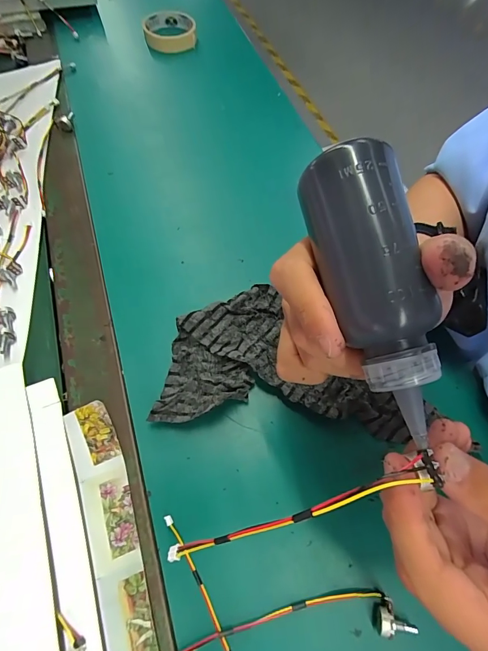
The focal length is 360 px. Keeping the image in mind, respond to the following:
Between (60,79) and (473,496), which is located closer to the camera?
(473,496)

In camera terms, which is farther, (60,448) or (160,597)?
(60,448)

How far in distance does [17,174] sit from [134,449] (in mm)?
374

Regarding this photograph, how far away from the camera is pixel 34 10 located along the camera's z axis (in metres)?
0.608

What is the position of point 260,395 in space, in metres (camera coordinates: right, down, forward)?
(0.015, 0.063, 0.319)

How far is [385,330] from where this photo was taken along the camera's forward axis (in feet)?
0.446

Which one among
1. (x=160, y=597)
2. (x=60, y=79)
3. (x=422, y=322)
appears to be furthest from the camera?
(x=60, y=79)

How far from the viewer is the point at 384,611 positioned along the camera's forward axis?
0.233 meters

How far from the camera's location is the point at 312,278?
15.5cm

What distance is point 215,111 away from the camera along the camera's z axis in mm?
646

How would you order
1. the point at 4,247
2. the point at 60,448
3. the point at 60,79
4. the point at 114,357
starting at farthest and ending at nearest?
the point at 60,79, the point at 4,247, the point at 114,357, the point at 60,448

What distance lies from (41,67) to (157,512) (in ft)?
2.181

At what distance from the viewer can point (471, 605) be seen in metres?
0.130

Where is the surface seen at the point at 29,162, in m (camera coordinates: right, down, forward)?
(-0.273, -0.208, 0.468)

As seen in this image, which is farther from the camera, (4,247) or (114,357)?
(4,247)

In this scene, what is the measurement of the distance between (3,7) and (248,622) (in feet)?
2.932

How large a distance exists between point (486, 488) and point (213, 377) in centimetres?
22.3

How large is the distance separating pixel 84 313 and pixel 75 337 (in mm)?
26

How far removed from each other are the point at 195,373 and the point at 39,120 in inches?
17.39

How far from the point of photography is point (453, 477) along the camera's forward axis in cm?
13.9

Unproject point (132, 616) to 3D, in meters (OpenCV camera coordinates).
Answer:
(-0.074, 0.194, 0.240)

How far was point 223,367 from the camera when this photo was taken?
32.6 cm

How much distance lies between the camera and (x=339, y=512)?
0.273 metres
